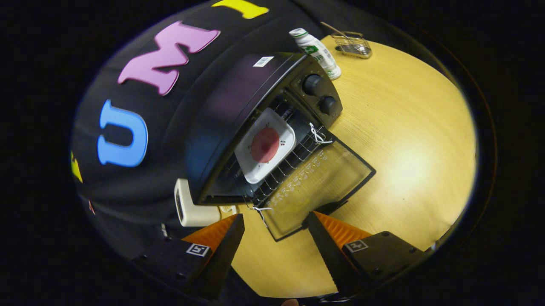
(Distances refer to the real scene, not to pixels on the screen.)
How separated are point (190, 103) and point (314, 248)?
683 millimetres

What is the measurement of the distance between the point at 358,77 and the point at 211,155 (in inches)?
15.73

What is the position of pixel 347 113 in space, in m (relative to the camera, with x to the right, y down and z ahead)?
(0.164, -0.119, 0.276)

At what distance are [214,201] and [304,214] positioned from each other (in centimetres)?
20.0

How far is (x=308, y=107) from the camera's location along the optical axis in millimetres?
202

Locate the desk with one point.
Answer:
(404, 161)

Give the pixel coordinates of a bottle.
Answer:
(317, 52)

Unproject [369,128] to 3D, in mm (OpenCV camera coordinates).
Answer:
(197, -74, 241)

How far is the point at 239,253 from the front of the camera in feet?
1.305

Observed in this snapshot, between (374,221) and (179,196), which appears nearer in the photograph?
(374,221)

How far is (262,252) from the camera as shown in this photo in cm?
33.7

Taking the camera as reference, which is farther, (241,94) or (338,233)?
(241,94)

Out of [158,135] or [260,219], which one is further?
[158,135]

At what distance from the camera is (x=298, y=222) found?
0.295 meters

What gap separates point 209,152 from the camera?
0.674ft

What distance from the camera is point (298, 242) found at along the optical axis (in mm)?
280

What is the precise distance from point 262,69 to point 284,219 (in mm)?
365

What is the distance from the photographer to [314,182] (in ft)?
0.972

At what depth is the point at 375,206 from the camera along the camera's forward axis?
204 millimetres

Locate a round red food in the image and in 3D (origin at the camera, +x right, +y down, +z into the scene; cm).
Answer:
(265, 145), at (-2.4, -3.3, 30.0)
